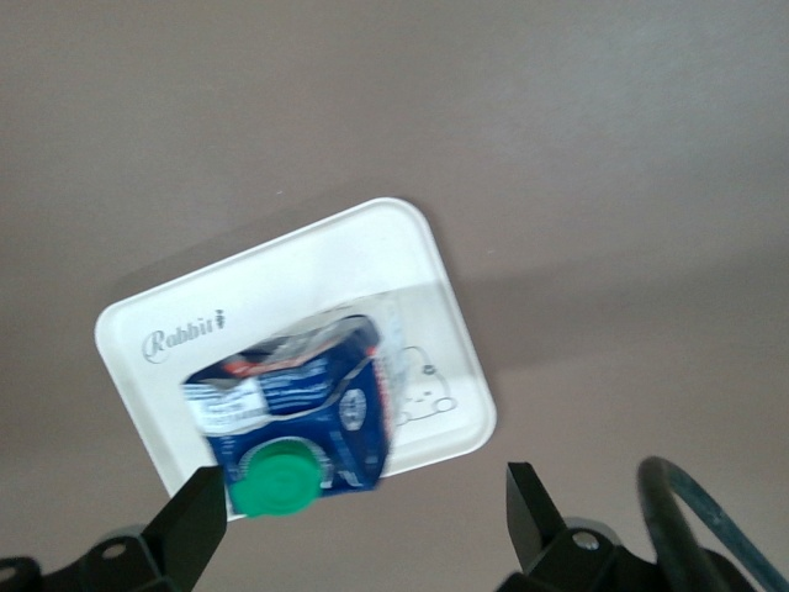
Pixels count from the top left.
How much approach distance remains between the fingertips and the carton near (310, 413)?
2.4 cm.
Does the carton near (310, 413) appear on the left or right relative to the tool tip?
Left.
